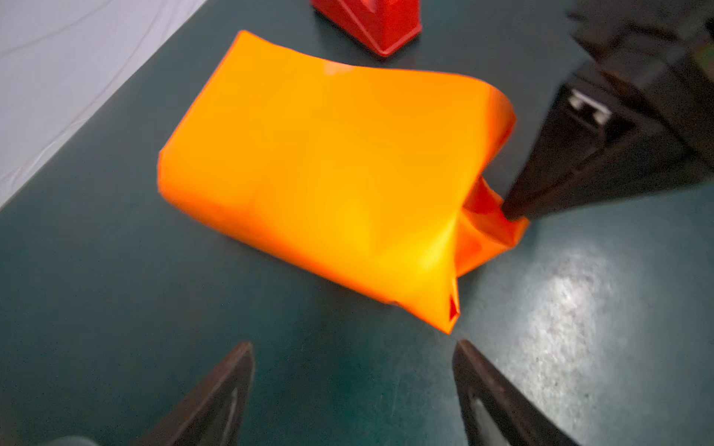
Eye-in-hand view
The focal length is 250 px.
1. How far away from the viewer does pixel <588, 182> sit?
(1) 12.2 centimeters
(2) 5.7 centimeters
1
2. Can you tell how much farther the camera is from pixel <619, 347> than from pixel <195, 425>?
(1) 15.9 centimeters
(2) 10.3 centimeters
2
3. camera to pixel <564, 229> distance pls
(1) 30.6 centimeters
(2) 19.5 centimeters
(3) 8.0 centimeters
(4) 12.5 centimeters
2
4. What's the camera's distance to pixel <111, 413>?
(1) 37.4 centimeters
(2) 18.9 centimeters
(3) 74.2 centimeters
2
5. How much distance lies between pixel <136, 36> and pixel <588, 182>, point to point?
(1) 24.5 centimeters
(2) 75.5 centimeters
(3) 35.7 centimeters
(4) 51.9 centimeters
4
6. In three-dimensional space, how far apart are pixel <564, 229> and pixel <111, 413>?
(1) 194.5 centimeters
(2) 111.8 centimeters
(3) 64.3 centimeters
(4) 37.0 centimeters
4
